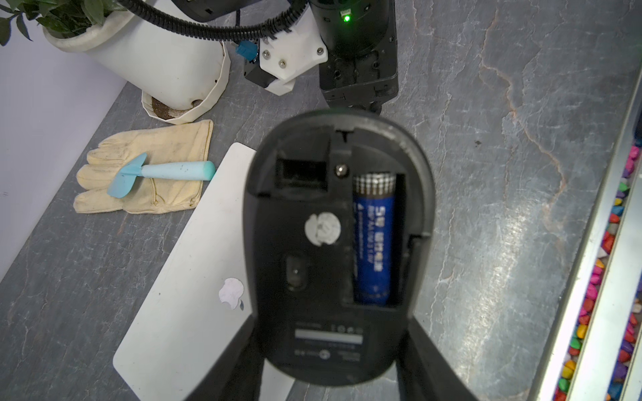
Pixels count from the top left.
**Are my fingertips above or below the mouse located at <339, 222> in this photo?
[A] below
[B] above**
[A]

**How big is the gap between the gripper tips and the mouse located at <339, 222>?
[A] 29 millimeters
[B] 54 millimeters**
[B]

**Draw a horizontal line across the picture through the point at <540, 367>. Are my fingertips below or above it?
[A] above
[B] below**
[A]

